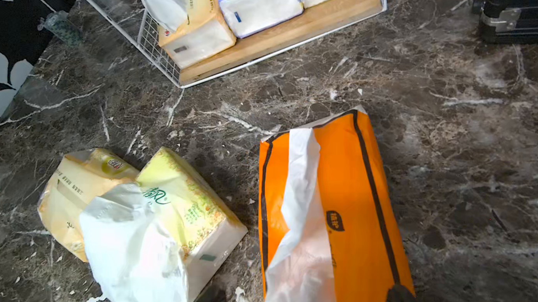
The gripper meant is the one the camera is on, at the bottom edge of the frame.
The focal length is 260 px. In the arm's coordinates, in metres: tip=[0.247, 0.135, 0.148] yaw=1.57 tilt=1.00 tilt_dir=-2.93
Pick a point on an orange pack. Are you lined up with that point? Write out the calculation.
Orange pack: pixel (369, 258)
Going straight down, the gripper lands at: (335, 295)
Offset right in the image ≈ 0.019 m
Offset up in the image ≈ 0.018 m
Image right, in the arm's axes = (cos(yaw), sin(yaw)) = (cos(1.57), sin(1.57)) = (0.001, 1.000)
Image up, in the arm's axes = (-sin(yaw), cos(yaw)) = (-1.000, 0.001)
Move = offset right × image right + offset up × image up = 0.019 × (0.001, 1.000) + 0.018 × (-1.000, 0.001) = (-0.018, 0.019) m
Goal = tip + move = (0.247, 0.135) + (-0.018, 0.019) = (0.229, 0.154) m
Length of the move = √((-0.018)² + 0.019²) = 0.026 m
Lined up (within 0.02 m)? 0.026 ≥ 0.02, so no
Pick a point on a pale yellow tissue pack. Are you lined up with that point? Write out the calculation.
Pale yellow tissue pack: pixel (90, 172)
Going straight down, the gripper lands at: (335, 295)
Offset right in the image ≈ -0.283 m
Offset up in the image ≈ 0.116 m
Image right, in the arm's axes = (cos(yaw), sin(yaw)) = (cos(1.57), sin(1.57)) = (0.001, 1.000)
Image up, in the arm's axes = (-sin(yaw), cos(yaw)) = (-1.000, 0.001)
Move = offset right × image right + offset up × image up = -0.283 × (0.001, 1.000) + 0.116 × (-1.000, 0.001) = (-0.116, -0.283) m
Goal = tip + move = (0.247, 0.135) + (-0.116, -0.283) = (0.131, -0.148) m
Length of the move = √((-0.116)² + (-0.283)²) = 0.306 m
Lined up (within 0.02 m)? 0.306 ≥ 0.02, so no
